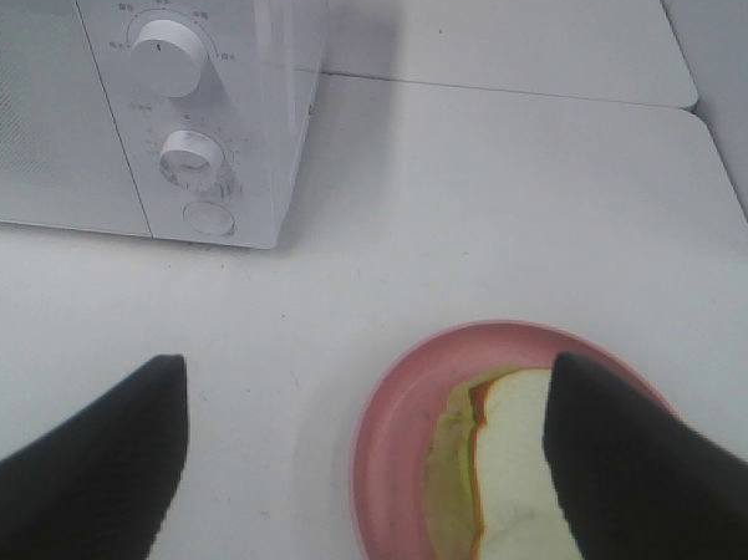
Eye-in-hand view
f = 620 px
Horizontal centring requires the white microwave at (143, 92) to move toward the right.
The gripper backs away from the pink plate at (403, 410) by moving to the left.
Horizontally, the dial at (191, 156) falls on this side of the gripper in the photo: left
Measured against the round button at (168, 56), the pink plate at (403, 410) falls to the right in the image.
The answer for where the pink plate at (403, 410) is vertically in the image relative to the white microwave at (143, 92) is down.
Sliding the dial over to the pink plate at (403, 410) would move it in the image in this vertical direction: down.
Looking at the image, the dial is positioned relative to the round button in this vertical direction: down.
